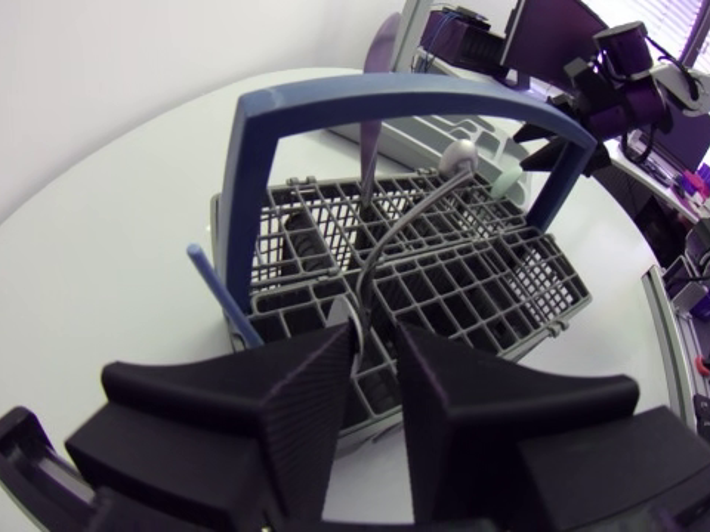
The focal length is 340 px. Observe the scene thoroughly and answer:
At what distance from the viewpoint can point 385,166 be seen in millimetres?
469

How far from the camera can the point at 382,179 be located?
222 millimetres

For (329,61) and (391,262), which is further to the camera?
(329,61)

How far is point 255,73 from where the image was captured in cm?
64.7

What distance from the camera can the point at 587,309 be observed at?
1.192 feet

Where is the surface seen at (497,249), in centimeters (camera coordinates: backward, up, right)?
(-20.7, 1.0, 9.4)

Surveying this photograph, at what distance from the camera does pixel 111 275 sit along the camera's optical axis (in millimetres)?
253

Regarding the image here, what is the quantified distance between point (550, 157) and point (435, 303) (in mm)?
258

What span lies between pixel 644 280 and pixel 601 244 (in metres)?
0.113

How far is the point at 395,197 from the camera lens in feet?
0.709

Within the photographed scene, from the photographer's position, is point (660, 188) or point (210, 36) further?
point (660, 188)

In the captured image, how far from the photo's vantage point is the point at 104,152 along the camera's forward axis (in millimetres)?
356

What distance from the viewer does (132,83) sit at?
0.370 metres

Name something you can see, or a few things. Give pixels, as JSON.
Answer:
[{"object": "thin silver handle", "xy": [420, 206]}, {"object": "blue stick", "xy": [216, 290]}]

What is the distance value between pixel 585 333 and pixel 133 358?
46.6 centimetres

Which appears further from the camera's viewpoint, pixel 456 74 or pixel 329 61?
pixel 456 74

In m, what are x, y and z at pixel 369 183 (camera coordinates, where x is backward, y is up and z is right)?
(-0.194, 0.048, 0.008)

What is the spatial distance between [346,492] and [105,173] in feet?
1.430
